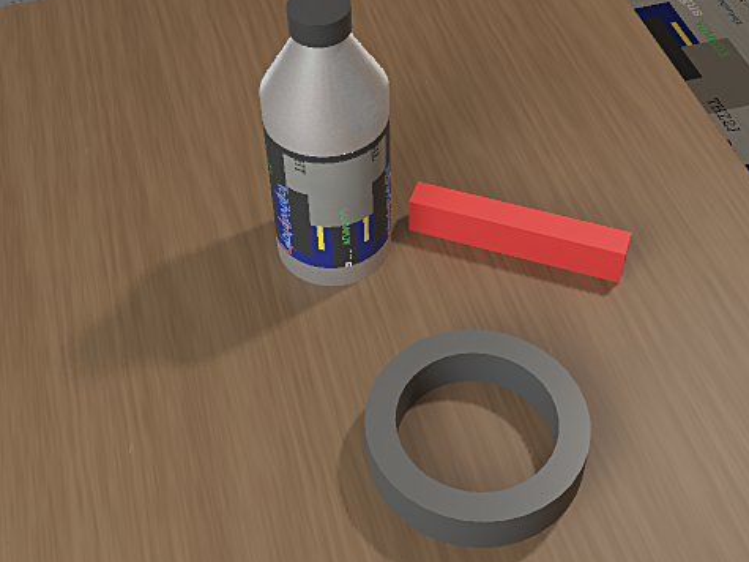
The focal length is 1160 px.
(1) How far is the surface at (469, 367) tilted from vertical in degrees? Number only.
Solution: 0
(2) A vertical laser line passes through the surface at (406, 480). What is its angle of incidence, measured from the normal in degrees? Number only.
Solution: 0
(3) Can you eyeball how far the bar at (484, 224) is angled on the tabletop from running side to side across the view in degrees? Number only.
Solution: 20
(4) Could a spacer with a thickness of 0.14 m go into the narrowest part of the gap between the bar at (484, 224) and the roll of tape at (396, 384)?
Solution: No.
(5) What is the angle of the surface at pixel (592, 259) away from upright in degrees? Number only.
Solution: 0
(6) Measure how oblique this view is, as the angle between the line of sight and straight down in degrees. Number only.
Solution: 40
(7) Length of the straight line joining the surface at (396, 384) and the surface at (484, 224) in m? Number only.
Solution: 0.12
